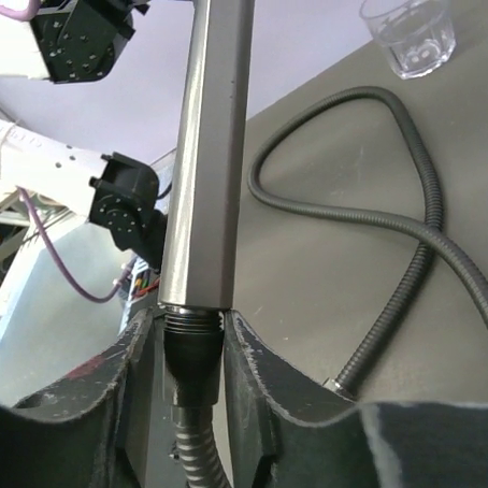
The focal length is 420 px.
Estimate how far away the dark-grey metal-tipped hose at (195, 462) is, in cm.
15.2
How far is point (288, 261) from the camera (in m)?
0.44
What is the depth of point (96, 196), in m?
0.47
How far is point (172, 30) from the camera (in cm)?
65.3
